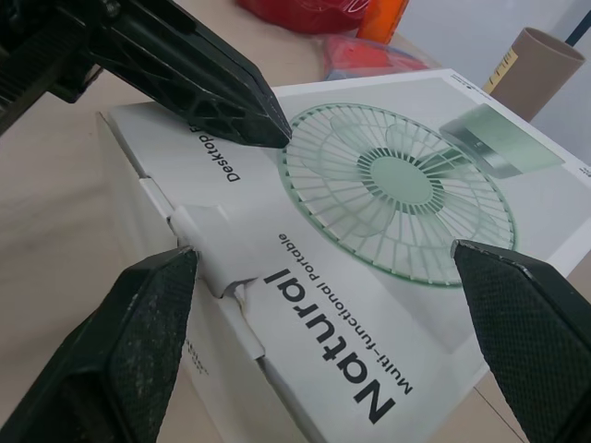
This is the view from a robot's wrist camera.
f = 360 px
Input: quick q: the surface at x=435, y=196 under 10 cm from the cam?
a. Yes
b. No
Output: b. No
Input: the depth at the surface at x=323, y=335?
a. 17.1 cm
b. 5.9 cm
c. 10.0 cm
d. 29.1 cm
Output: c. 10.0 cm
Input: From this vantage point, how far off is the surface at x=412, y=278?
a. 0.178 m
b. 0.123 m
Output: b. 0.123 m
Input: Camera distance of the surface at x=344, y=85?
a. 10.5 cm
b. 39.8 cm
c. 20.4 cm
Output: c. 20.4 cm
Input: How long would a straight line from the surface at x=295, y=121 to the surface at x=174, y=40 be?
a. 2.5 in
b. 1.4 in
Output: a. 2.5 in
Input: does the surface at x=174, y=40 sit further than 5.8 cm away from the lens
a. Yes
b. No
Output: a. Yes
